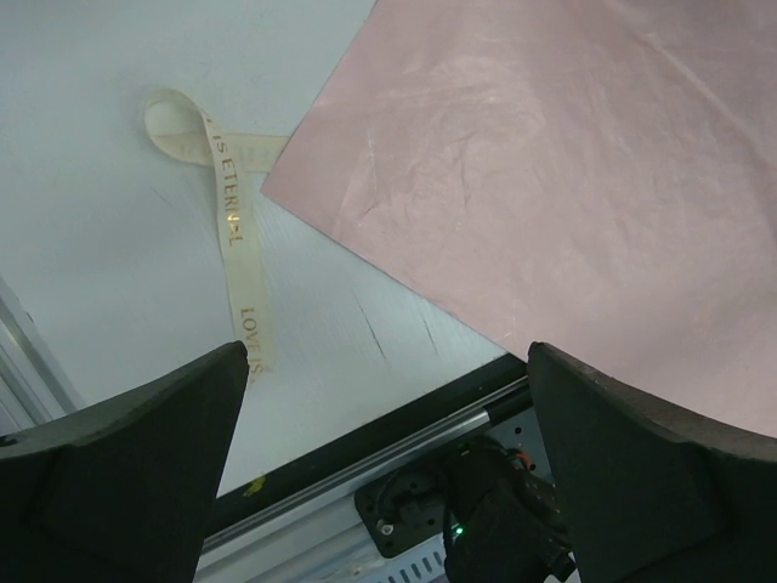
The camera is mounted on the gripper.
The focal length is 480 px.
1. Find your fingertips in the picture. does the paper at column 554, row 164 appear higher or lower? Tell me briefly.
In the picture, the paper at column 554, row 164 appears higher than the fingertips.
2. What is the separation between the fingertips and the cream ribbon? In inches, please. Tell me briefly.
I estimate 9.1in.
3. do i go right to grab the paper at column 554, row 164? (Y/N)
Y
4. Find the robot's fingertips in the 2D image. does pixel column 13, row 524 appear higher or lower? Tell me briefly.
Pixel column 13, row 524 is lower in the 2D image.
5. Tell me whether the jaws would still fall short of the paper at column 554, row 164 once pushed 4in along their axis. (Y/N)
Y
